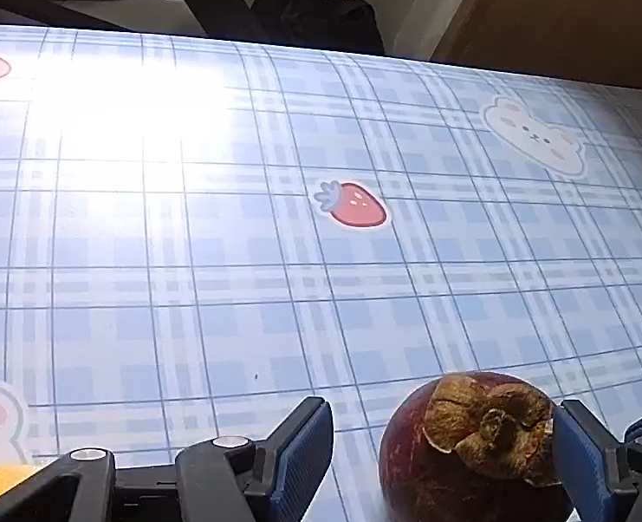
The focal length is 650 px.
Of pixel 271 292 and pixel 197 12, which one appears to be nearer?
pixel 271 292

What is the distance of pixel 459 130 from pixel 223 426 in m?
0.197

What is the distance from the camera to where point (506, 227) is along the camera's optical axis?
0.938 ft

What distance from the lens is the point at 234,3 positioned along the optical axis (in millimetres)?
865

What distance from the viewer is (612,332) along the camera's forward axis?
0.267 metres

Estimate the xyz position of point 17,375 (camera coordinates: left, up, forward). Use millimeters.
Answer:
(96, -35, 185)

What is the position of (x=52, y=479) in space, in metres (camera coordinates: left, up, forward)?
(0.042, -0.032, 0.089)

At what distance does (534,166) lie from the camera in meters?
0.321

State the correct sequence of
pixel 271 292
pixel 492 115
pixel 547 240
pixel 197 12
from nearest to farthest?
pixel 271 292 → pixel 547 240 → pixel 492 115 → pixel 197 12

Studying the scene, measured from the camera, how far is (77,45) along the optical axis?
0.277 m

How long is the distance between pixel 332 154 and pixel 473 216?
2.70 inches

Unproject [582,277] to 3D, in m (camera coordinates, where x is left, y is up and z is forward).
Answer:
(-0.120, -0.008, 0.281)

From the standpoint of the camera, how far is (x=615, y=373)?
253mm

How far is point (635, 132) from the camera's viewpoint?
0.385 meters

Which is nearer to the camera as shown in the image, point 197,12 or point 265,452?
point 265,452

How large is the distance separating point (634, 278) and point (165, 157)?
0.226 metres

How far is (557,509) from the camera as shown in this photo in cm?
14.9

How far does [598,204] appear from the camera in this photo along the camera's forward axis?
31.8 centimetres

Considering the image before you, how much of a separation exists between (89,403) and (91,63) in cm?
15.9

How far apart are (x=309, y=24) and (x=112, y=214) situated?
35.04 inches

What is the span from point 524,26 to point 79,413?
0.426 m

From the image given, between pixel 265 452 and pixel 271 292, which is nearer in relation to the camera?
pixel 265 452

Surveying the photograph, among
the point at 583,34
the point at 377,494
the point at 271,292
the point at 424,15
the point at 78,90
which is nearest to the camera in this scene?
the point at 377,494
